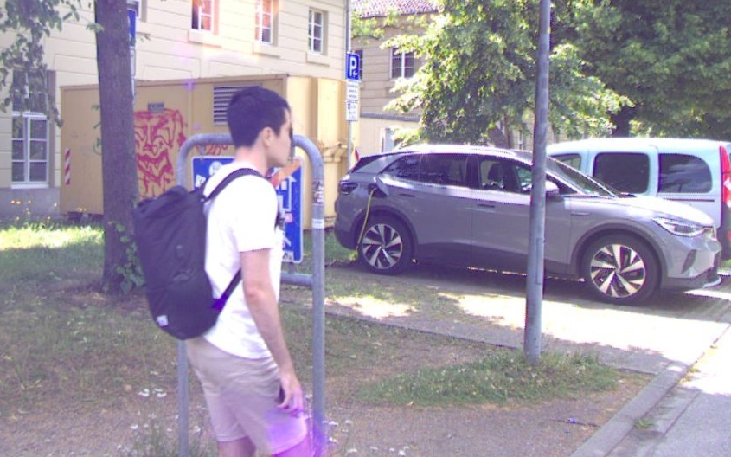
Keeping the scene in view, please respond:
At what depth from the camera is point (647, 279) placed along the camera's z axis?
32.2 feet

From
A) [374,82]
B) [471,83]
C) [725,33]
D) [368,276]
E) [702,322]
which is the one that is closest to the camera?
[702,322]

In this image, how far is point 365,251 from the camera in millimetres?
11295

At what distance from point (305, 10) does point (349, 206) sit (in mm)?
19651

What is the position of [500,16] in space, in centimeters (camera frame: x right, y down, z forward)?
(248, -388, 1680)

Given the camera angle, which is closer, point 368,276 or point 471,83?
point 368,276

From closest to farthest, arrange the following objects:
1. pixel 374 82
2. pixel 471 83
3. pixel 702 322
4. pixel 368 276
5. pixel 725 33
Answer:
pixel 702 322 < pixel 368 276 < pixel 471 83 < pixel 725 33 < pixel 374 82

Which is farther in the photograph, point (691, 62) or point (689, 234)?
point (691, 62)

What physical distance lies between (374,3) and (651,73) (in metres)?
24.0

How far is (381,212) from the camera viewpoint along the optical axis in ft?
37.7

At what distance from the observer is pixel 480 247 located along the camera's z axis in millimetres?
10595

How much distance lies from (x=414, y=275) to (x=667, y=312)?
2819 mm

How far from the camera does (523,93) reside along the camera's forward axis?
16535mm

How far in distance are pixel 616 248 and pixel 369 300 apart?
9.29 ft

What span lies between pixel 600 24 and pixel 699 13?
2.22m

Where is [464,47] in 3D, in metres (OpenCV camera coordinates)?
(1.70, -3.13, 15.73)

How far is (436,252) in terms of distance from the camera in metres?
10.8

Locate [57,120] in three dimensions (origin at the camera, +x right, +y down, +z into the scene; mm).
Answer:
(-2855, -957, 7609)

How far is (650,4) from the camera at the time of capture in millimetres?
21764

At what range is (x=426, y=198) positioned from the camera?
428 inches

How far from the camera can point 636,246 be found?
9842 millimetres

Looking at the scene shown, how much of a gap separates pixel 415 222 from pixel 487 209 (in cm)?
87

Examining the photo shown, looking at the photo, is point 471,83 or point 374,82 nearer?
point 471,83
